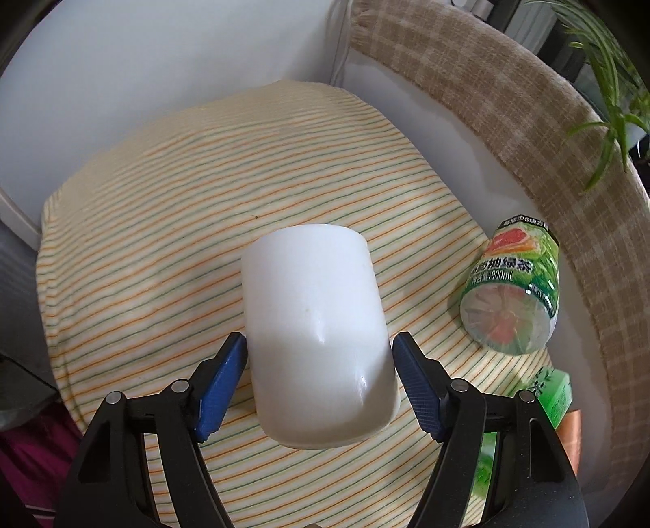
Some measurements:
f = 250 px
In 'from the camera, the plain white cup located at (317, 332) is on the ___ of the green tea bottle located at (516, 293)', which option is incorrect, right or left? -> right
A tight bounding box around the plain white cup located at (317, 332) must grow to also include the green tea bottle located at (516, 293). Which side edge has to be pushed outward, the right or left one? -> right
